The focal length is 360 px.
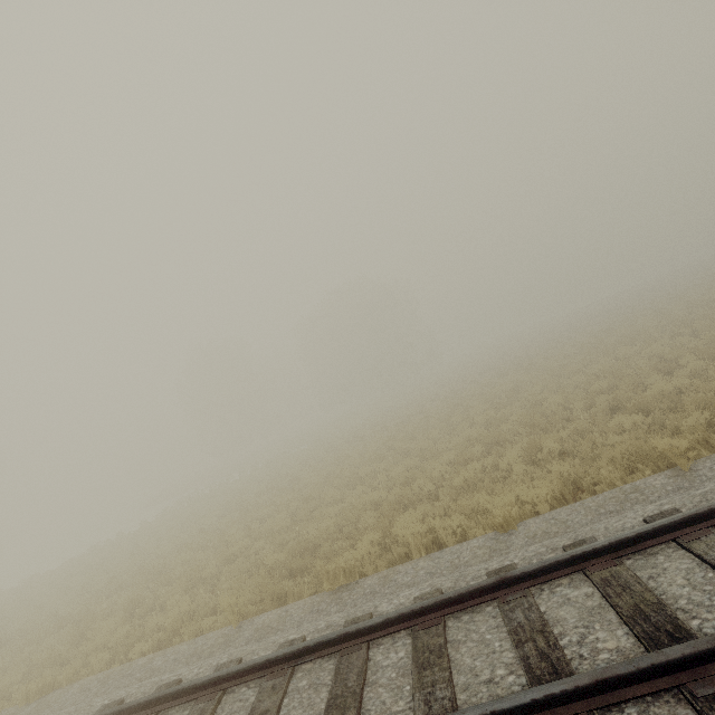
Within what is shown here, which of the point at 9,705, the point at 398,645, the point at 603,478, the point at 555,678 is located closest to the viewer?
the point at 555,678

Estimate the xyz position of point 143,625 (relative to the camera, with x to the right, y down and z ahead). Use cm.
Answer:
(-569, 711, 950)

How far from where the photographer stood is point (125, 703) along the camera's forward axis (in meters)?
5.21

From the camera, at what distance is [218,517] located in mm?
18188

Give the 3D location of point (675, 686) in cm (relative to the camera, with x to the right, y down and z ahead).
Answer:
(244, 253, 274)

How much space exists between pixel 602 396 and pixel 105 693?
13479mm

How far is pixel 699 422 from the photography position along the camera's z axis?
274 inches

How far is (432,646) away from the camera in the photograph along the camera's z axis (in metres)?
4.10

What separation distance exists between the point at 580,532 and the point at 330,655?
3.84 metres

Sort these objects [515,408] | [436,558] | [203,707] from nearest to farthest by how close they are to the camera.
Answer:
1. [203,707]
2. [436,558]
3. [515,408]

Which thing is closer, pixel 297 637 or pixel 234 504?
pixel 297 637

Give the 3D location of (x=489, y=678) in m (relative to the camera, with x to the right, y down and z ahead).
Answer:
(1.30, 3.14, 3.50)

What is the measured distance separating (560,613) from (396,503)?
642 centimetres

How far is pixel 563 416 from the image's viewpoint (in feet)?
36.8

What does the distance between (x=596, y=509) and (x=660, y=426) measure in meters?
4.40

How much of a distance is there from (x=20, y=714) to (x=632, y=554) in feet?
36.8

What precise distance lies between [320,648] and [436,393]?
23.6 metres

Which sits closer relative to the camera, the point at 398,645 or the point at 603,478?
the point at 398,645

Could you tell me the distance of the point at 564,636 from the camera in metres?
3.61

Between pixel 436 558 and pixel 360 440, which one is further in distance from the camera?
pixel 360 440

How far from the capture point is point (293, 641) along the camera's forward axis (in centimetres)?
525
